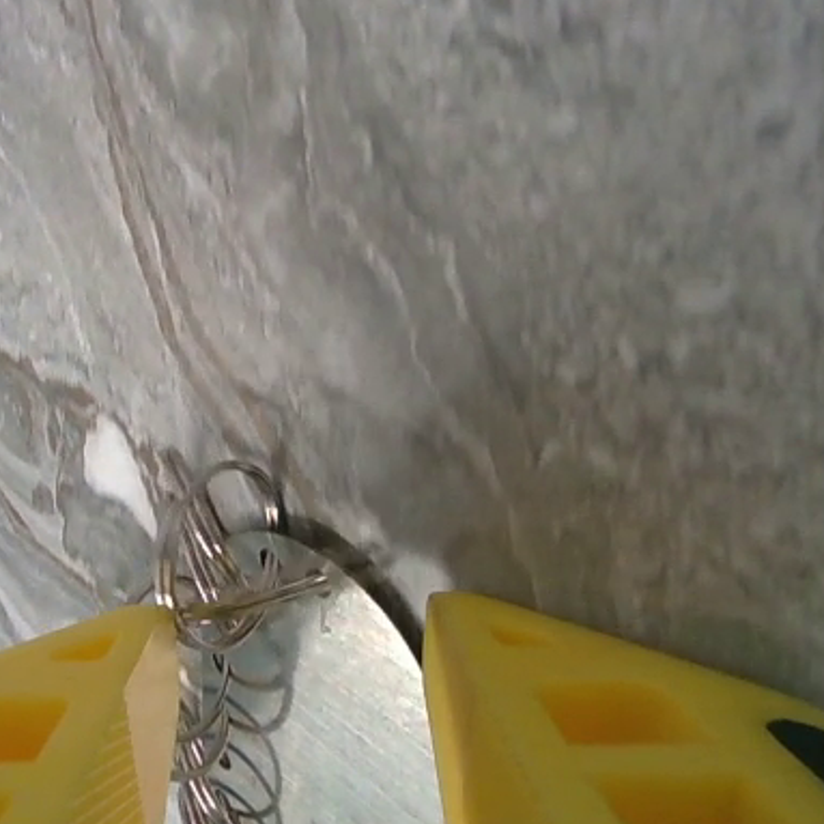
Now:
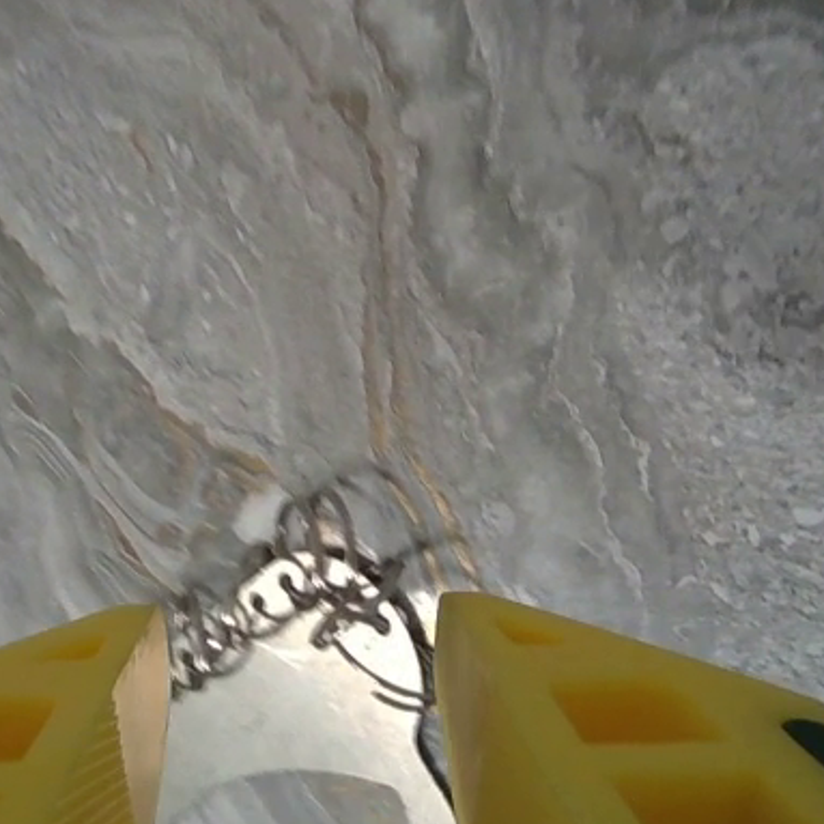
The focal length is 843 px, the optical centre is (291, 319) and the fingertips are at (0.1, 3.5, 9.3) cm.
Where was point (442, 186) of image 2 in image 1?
out of view
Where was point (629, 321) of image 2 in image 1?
[378, 49]
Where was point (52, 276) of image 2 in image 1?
out of view
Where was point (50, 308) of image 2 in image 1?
out of view
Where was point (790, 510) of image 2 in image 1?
[672, 298]
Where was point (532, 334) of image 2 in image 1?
[276, 119]
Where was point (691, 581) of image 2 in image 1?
[552, 451]
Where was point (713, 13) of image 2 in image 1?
out of view
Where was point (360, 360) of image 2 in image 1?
[125, 226]
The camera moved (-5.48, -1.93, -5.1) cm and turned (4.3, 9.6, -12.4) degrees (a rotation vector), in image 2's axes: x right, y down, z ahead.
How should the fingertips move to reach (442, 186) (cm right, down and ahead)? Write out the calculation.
Same point in image 1: out of view, so can't triangulate
Depth ~ 15.4 cm
Right of the camera = (x - centre x) * depth / focal length = (442 - 291) * 15.4 / 843 = 2.8 cm
Down from the camera = (y - centre y) * depth / focal length = (186 - 319) * 15.4 / 843 = -2.4 cm
From the fingertips = (right, down, depth) - fingertips = (2.8, -2.4, 15.4) - (0.1, 3.5, 9.3) = (2.7, -5.9, 6.1) cm
Would the fingertips close on that exact spot? no
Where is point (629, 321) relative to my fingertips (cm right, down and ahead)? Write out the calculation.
Same point in image 1: (378, 49)
Lens distortion: small
Without the rotation = (378, 49) rotated by (-4.3, -9.6, 12.4) degrees = (285, 128)
Parallax in x = 285 - 629 = -344 px
Pixels from centre = 285 - 291 = -6 px
Depth = (focal length * move right - pixels from centre * move ahead) / parallax = (843 * (-5.48) - (-6) * (-5.1)) / (-344) = (-4619.64 - 30.6) / (-344) = -4650.24 / (-344) = 13.5 cm
Right of the camera = (x - centre x) * depth / focal length = (629 - 291) * 13.5 / 843 = 5.4 cm
Down from the camera = (y - centre y) * depth / focal length = (321 - 319) * 13.5 / 843 = 0.0 cm
From the fingertips = (right, down, depth) - fingertips = (5.4, 0.0, 13.5) - (0.1, 3.5, 9.3) = (5.3, -3.5, 4.2) cm
Would the fingertips close on that exact spot? no
